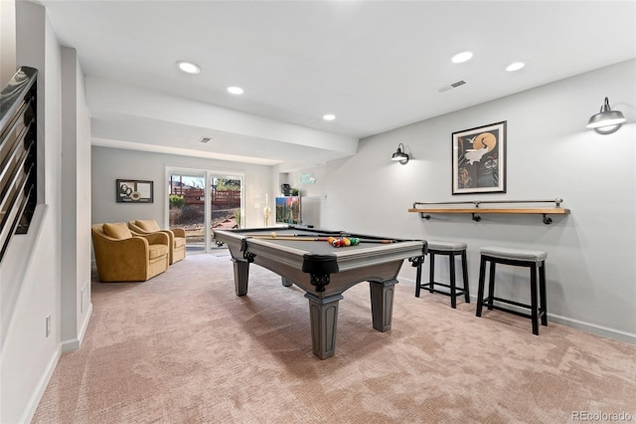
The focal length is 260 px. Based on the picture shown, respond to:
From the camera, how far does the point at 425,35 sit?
1.99 meters

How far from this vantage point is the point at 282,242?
277cm

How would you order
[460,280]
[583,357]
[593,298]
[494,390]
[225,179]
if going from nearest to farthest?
1. [494,390]
2. [583,357]
3. [593,298]
4. [460,280]
5. [225,179]

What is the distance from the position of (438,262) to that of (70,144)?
4.23 m

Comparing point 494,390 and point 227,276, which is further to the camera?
point 227,276

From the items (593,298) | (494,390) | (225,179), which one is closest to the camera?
(494,390)

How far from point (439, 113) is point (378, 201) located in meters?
1.61

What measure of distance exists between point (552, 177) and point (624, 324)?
1441 millimetres

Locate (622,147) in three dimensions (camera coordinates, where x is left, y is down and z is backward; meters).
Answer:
(-2.70, -0.57, -2.34)

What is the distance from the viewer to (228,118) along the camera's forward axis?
3.41 meters

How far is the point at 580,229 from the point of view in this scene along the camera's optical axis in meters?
2.56

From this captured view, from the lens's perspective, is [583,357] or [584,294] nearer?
[583,357]

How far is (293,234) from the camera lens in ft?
11.8

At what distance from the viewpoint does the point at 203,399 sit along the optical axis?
5.24ft

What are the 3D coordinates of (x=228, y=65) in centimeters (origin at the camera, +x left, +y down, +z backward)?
(82, -134, -241)

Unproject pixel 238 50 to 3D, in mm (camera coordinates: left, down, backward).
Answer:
(663, -1339, -2189)

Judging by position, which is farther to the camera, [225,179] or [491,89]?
[225,179]

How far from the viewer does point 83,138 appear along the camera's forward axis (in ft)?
8.13

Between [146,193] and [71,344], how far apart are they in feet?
15.0

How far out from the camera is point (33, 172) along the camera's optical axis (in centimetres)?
168

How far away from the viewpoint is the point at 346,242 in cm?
246

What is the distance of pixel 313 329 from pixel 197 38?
8.00ft

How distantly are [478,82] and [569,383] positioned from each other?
2652mm
